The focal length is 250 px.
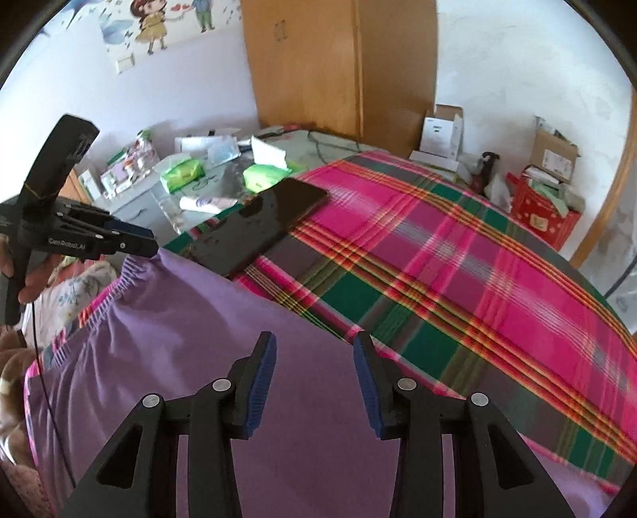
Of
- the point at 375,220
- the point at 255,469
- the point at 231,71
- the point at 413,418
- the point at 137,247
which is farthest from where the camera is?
the point at 231,71

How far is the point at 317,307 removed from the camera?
199 mm

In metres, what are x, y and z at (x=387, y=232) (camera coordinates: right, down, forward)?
(0.074, -0.043, 0.248)

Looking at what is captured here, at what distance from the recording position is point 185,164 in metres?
0.632

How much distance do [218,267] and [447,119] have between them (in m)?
1.183

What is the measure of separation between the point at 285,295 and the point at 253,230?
87 mm

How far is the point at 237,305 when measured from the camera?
0.190 meters

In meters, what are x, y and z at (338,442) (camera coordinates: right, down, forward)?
(0.013, 0.105, 0.127)

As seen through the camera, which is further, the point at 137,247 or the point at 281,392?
the point at 137,247

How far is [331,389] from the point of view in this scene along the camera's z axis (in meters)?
0.151

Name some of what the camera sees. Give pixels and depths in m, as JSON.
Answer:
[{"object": "purple garment", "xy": [191, 338], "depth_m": 0.173}]

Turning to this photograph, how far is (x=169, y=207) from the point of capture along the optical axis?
1.899 feet

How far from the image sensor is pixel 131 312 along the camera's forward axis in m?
0.187

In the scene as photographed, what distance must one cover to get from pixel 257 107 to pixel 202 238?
1386 millimetres

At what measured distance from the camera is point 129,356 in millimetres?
162

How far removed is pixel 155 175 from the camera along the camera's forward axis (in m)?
0.761

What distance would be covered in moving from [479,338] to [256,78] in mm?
1514

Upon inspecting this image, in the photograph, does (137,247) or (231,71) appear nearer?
(137,247)
